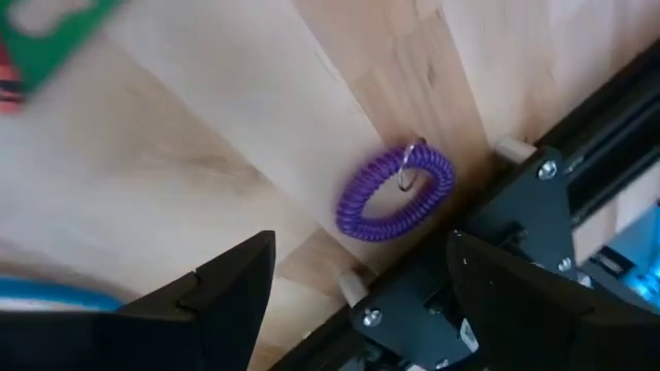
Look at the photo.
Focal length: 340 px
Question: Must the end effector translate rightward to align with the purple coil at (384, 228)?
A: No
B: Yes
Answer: B

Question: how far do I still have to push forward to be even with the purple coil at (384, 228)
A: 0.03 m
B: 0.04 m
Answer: B

